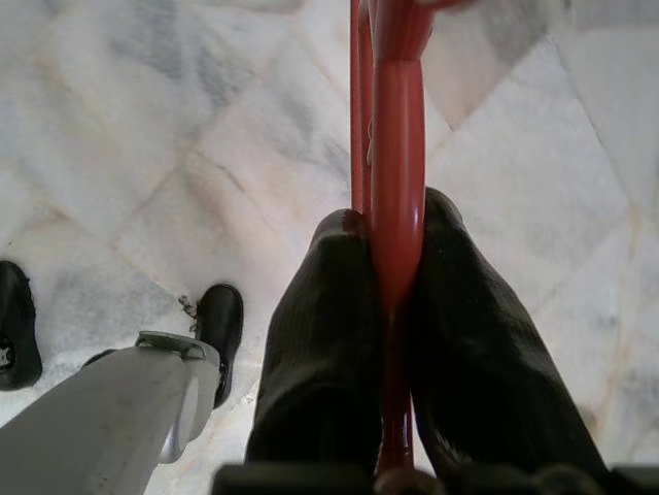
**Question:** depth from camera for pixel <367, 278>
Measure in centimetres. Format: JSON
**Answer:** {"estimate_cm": 6.7}

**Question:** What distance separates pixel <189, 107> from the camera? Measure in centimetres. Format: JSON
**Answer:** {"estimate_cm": 63.8}

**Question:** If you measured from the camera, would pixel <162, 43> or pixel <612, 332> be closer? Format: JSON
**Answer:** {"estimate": "pixel <162, 43>"}

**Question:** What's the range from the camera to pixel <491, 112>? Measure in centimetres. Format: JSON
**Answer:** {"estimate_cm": 69.6}

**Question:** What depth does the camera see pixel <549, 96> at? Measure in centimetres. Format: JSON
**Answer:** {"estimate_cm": 71.0}

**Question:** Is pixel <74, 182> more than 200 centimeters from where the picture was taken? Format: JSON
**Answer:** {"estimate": false}

